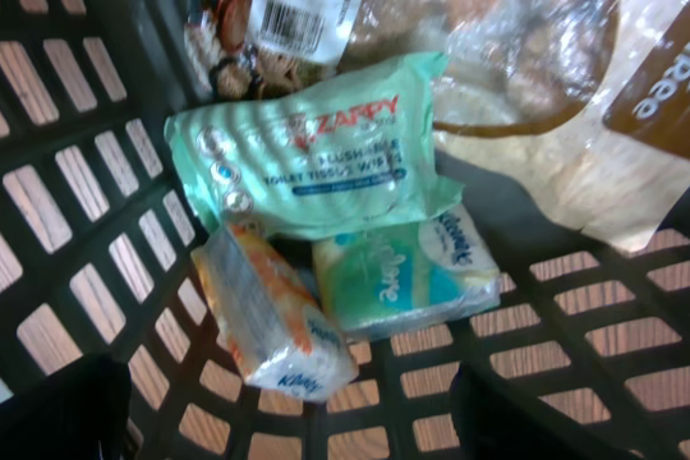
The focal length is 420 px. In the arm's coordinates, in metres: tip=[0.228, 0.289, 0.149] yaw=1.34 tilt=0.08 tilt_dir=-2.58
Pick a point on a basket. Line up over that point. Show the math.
Basket: pixel (13, 275)
Spot straight below the gripper: (299, 216)
Error right in the image ≈ -0.074 m
Error up in the image ≈ 0.013 m (as if seen from straight overhead; perspective puts the point's pixel below the landing spot)
Image right, in the arm's axes = (cos(yaw), sin(yaw)) = (cos(1.34), sin(1.34)) = (0.229, 0.973)
Image up, in the arm's axes = (-sin(yaw), cos(yaw)) = (-0.973, 0.229)
Move = error right × image right + error up × image up = -0.074 × (0.229, 0.973) + 0.013 × (-0.973, 0.229) = (-0.030, -0.069) m
Goal = tip + move = (0.228, 0.289) + (-0.030, -0.069) = (0.198, 0.220) m
Distance to move = √((-0.030)² + (-0.069)²) = 0.075 m
Already lined up (within 0.02 m)? 0.075 ≥ 0.02, so no
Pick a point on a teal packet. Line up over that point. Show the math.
Teal packet: pixel (306, 165)
Spot straight below the gripper: (299, 216)
Error right in the image ≈ 0.002 m
Error up in the image ≈ 0.025 m
Image right, in the arm's axes = (cos(yaw), sin(yaw)) = (cos(1.34), sin(1.34)) = (0.229, 0.973)
Image up, in the arm's axes = (-sin(yaw), cos(yaw)) = (-0.973, 0.229)
Move = error right × image right + error up × image up = 0.002 × (0.229, 0.973) + 0.025 × (-0.973, 0.229) = (-0.024, 0.008) m
Goal = tip + move = (0.228, 0.289) + (-0.024, 0.008) = (0.204, 0.297) m
Distance to move = √((-0.024)² + 0.008²) = 0.025 m
Already lined up (within 0.02 m)? 0.025 ≥ 0.02, so no
